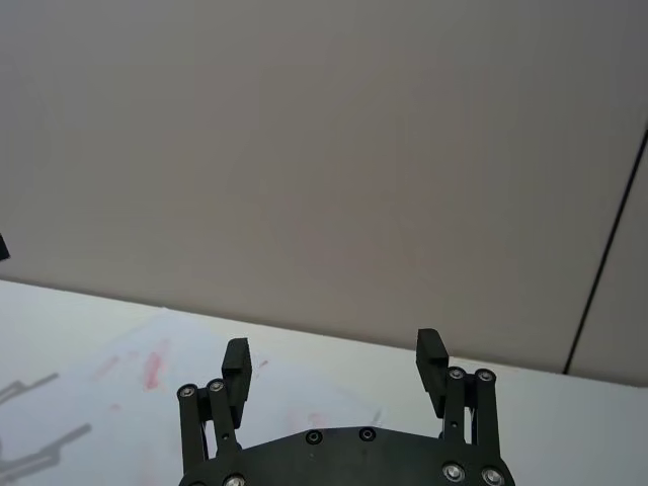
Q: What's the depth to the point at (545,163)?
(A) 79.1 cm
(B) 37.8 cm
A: B
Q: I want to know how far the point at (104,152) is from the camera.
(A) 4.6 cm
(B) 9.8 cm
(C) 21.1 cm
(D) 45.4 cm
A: D
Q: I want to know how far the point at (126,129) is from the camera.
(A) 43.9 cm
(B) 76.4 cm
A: A
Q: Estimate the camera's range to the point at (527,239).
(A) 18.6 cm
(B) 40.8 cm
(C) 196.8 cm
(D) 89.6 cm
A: B
